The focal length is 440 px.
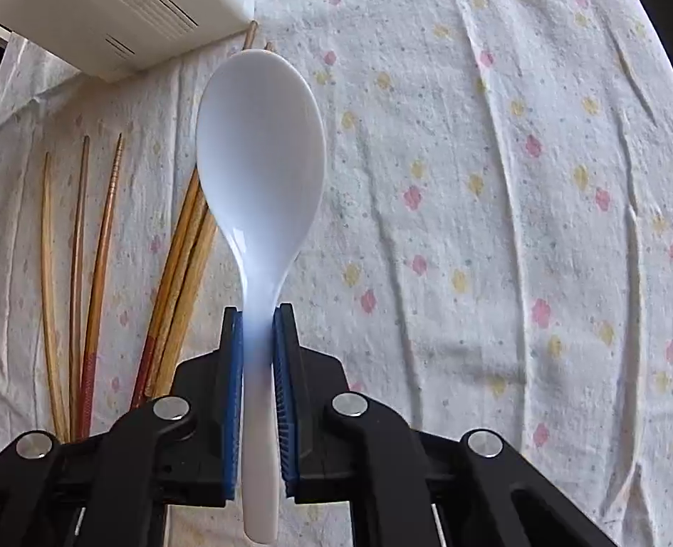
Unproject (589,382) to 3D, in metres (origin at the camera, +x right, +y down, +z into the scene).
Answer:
(0.106, 0.047, 0.156)

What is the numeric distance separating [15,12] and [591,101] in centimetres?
31.7

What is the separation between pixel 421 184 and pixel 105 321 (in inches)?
7.89

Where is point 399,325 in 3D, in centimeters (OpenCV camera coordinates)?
(2.7, 2.2, 18.6)

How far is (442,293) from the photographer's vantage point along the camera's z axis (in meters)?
0.182

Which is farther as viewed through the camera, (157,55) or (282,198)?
(157,55)

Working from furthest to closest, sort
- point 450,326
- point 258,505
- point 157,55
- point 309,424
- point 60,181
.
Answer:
point 60,181 > point 157,55 > point 450,326 > point 258,505 > point 309,424

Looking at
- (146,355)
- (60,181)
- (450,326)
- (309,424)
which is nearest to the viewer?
(309,424)

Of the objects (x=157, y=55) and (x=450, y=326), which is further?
(x=157, y=55)

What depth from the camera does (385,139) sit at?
0.200 meters

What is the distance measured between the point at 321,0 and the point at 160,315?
203 millimetres

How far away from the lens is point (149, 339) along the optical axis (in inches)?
8.68

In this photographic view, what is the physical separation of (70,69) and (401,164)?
0.310m

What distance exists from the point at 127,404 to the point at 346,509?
139 mm

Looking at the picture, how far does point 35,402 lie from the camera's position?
257 millimetres

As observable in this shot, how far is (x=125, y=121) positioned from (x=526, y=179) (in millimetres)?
252

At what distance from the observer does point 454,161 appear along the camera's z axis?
0.188m

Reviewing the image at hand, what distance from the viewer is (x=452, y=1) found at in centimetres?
19.5

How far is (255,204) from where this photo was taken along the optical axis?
12.1cm

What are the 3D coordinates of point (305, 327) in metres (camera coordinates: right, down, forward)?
(-0.014, 0.025, 0.201)

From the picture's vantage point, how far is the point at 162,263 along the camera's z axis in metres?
0.234

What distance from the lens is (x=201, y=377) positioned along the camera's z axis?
9.0 cm

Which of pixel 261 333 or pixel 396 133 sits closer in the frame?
pixel 261 333
